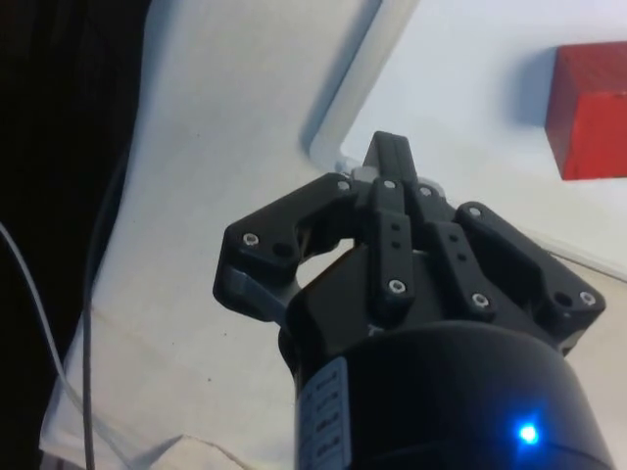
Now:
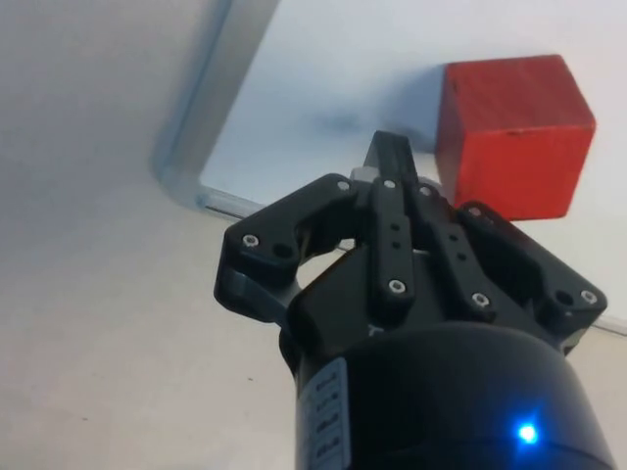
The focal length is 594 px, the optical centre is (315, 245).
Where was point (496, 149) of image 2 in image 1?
[605, 108]
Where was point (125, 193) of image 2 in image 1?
[277, 161]
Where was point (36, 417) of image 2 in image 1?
[169, 371]
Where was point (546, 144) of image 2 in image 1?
out of view
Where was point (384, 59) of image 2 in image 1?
[506, 42]
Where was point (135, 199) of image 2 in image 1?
[284, 167]
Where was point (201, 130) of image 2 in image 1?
[347, 105]
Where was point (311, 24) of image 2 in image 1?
[448, 14]
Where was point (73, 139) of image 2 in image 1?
[244, 113]
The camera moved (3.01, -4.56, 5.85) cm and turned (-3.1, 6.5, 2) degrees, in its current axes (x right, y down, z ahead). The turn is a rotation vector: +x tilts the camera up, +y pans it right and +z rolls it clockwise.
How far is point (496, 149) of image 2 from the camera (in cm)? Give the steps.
Same point in image 1: (605, 108)
Lens distortion: small
Without the rotation = (605, 108) rotated by (3.1, -6.5, -2) degrees = (524, 72)
Parallax in y = 72 - 149 = -77 px
Pixels from centre = 72 - 245 = -173 px
Depth = (focal length × move down - pixels from centre × move ahead) / parallax = (594 × (-4.56) - (-173) × 5.85) / (-77) = (-2708.64 - (-1012.05)) / (-77) = -1696.59 / (-77) = 22.0 cm
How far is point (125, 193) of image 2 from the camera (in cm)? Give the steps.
Same point in image 1: (277, 161)
Lens distortion: small
Without the rotation = (277, 161) rotated by (3.1, -6.5, -2) degrees = (204, 129)
Parallax in x = 204 - 125 = 79 px
Pixels from centre = 204 - 315 = -111 px
Depth = (focal length × move right - pixels from centre × move ahead) / parallax = (594 × 3.01 - (-111) × 5.85) / 79 = (1787.94 - (-649.35)) / 79 = 2437.29 / 79 = 30.9 cm
